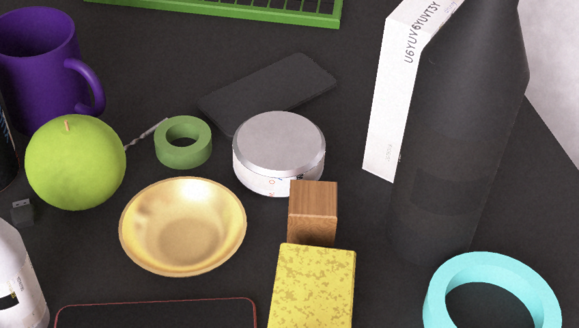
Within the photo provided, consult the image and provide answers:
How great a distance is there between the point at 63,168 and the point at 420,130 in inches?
11.23

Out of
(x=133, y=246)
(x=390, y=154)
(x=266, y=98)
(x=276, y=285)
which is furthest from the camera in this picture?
(x=266, y=98)

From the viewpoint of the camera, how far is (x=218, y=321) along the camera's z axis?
1.848 feet

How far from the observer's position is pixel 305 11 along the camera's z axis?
837 millimetres

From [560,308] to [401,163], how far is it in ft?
0.585

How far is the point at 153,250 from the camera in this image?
0.612 meters

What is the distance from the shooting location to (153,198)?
2.085 ft

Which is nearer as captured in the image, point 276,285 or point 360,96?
point 276,285

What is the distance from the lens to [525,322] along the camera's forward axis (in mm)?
582

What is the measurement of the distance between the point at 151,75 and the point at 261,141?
0.587ft

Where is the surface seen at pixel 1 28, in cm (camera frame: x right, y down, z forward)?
(-26.7, -12.6, 67.7)

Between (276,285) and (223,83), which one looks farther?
(223,83)

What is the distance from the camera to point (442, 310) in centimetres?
55.9

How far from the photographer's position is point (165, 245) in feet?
2.021

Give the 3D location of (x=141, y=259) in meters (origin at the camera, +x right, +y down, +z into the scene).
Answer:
(-0.120, 0.077, 0.593)

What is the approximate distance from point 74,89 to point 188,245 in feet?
0.631

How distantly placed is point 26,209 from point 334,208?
0.867ft

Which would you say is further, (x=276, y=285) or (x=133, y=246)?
(x=133, y=246)

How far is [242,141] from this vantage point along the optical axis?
660 millimetres

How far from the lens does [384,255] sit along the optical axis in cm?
62.2

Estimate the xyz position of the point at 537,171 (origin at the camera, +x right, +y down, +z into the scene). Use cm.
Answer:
(23.6, 0.7, 69.6)

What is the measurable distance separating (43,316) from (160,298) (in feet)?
0.292

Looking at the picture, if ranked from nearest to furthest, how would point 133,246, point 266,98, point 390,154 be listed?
point 133,246, point 390,154, point 266,98
